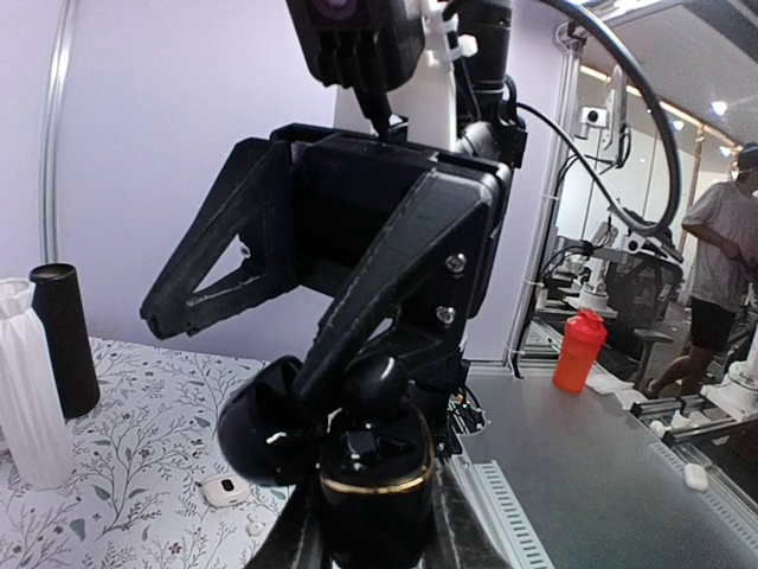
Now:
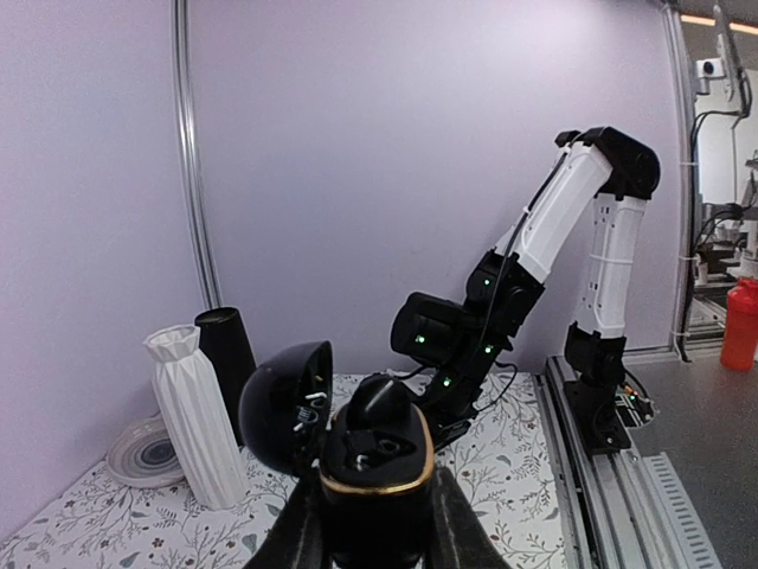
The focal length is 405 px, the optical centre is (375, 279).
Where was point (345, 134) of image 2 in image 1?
[218, 100]
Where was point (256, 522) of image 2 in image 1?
[83, 505]
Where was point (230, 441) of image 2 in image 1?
[56, 413]
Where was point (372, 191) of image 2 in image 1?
hidden
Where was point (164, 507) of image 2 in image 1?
out of view
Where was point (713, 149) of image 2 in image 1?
[578, 189]
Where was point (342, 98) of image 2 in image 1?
[225, 63]
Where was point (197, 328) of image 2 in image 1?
[31, 284]
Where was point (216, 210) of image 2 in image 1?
[69, 155]
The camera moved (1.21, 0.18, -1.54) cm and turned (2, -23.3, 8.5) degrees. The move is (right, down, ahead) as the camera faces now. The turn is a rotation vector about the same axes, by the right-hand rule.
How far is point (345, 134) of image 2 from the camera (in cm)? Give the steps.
Same point in image 1: (218, 100)
Lens distortion: too large to triangulate
Estimated depth ≈ 74.4 cm
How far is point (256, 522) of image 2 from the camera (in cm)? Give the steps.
Same point in image 1: (83, 505)
Lens distortion: too large to triangulate
Estimated depth ≈ 42.7 cm
